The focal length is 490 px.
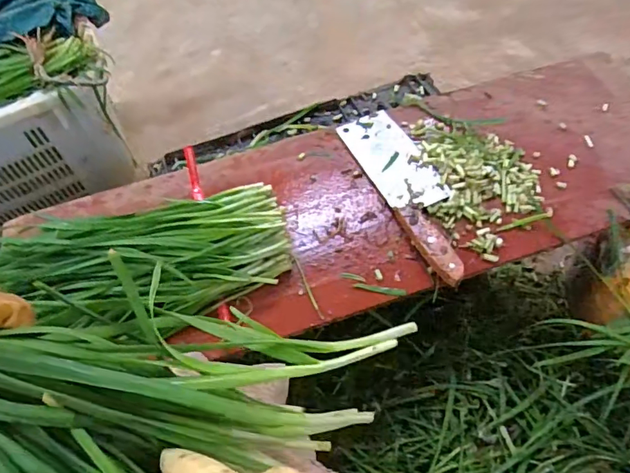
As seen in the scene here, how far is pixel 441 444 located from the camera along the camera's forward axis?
65.6cm

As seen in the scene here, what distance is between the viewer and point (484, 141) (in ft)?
2.230

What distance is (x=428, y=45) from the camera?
1.393 metres

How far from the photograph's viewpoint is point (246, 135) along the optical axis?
733mm

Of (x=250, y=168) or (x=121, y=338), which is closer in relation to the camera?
(x=121, y=338)

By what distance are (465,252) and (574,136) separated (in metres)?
0.258

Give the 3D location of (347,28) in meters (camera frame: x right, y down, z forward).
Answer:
(0.093, -0.614, 1.441)

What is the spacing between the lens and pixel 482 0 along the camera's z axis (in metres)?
1.482

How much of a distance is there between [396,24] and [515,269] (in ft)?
2.788

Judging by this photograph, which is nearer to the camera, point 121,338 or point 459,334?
point 121,338

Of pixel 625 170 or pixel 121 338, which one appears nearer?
pixel 121 338

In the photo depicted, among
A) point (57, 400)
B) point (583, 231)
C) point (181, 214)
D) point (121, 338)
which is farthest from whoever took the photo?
point (583, 231)

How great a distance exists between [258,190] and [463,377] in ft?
1.309

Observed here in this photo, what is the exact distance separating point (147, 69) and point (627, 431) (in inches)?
50.48

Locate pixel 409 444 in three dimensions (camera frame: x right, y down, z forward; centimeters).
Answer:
(12.6, 27.9, 66.2)

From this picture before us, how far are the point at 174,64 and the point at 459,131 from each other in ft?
3.013

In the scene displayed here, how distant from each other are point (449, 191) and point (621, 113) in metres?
0.304

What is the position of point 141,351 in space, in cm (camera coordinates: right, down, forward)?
(-9.8, 6.5, 27.0)

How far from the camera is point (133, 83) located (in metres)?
1.256

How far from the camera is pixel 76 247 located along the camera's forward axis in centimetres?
51.5

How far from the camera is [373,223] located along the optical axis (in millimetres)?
613

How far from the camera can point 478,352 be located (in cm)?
71.6

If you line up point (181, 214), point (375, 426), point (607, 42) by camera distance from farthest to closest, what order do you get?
point (607, 42) → point (375, 426) → point (181, 214)
